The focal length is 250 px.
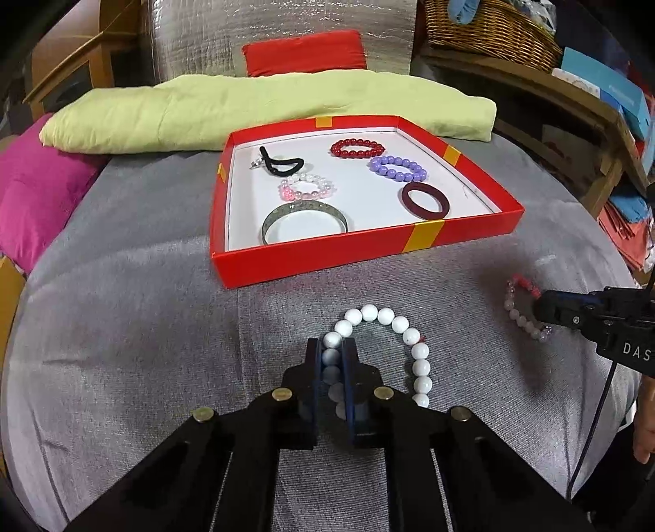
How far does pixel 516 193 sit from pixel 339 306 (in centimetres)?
31.7

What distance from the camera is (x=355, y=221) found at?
7.46 inches

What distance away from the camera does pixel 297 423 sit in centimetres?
7.1

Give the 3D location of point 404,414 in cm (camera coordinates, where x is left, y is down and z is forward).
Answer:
(-2.4, 4.1, 6.7)

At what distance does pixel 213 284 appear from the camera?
0.16 m

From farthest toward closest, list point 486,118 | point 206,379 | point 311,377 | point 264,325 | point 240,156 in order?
point 486,118 → point 240,156 → point 264,325 → point 206,379 → point 311,377

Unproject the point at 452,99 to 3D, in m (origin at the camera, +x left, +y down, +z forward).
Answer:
(-0.245, -0.353, 0.347)

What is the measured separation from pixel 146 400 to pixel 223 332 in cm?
6.5

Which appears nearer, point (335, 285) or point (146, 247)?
point (335, 285)

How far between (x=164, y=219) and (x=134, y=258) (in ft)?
0.18

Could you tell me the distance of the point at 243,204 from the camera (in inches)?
8.19

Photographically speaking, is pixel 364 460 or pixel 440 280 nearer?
pixel 364 460

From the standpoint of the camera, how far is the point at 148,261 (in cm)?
17.1

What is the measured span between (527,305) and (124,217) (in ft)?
1.31

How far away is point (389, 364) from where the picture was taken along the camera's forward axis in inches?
4.85

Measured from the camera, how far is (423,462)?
4.8 centimetres

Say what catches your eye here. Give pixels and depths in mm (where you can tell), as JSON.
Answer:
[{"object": "red cushion", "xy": [303, 51]}, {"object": "magenta cushion", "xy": [28, 192]}, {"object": "grey cloth", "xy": [123, 307], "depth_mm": 142}, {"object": "wicker basket", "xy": [491, 33]}, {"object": "red tray", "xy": [369, 256], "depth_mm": 164}, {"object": "white bead bracelet", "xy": [417, 352]}]

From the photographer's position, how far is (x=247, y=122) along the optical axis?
292 mm
